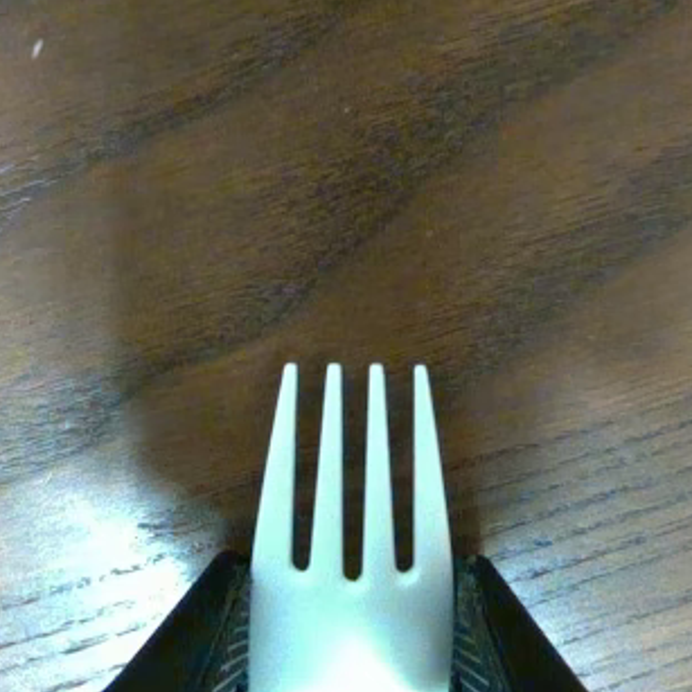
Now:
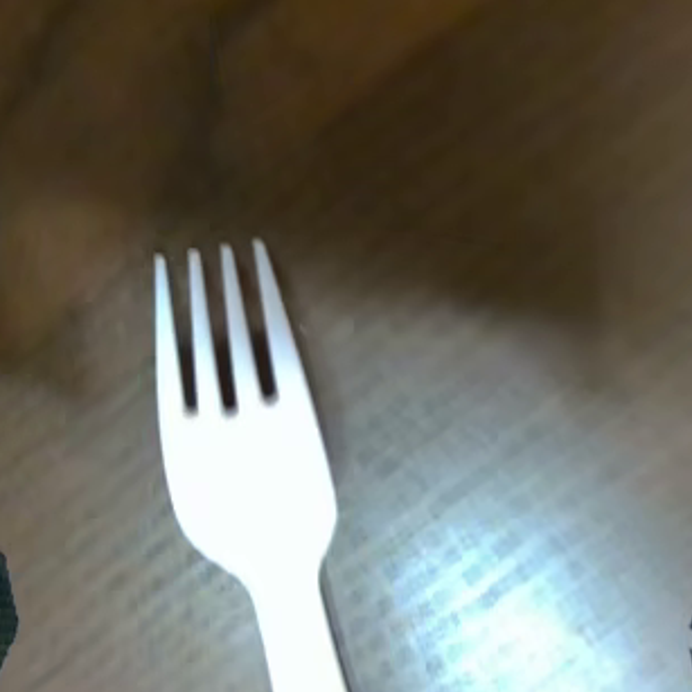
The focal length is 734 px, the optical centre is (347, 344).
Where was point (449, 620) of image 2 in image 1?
out of view
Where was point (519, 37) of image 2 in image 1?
out of view
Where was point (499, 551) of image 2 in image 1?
out of view
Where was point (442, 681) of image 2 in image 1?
out of view
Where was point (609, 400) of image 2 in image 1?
out of view
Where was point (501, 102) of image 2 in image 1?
out of view
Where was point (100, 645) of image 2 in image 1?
out of view
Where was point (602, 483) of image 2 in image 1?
out of view
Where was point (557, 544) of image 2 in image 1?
out of view
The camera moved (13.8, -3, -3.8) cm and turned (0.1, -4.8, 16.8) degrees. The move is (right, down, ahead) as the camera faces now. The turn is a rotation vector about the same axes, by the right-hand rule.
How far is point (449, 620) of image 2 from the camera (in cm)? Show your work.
Match in image 1: out of view, so can't triangulate
Estimated depth ≈ 12.9 cm
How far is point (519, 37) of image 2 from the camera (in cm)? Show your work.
Match in image 1: out of view, so can't triangulate
Estimated depth ≈ 10.2 cm
